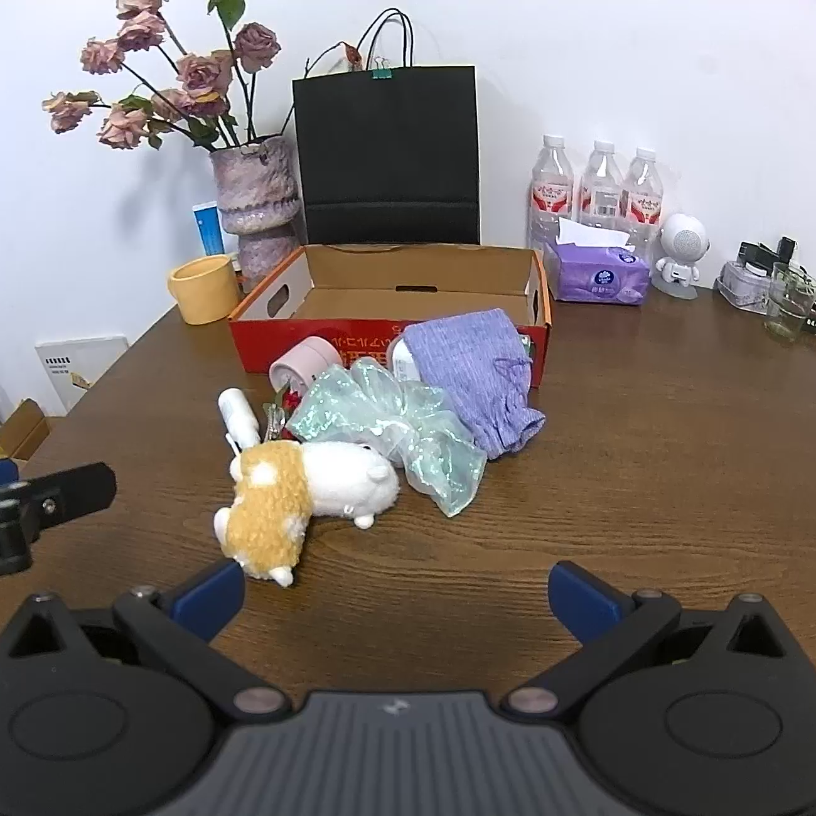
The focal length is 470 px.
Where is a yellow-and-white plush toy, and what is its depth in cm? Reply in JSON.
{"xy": [287, 483], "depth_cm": 31.3}
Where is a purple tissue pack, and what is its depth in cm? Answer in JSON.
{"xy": [580, 273], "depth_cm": 56.6}
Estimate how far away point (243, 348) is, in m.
0.488
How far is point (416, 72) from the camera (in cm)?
45.7
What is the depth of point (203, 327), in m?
0.623
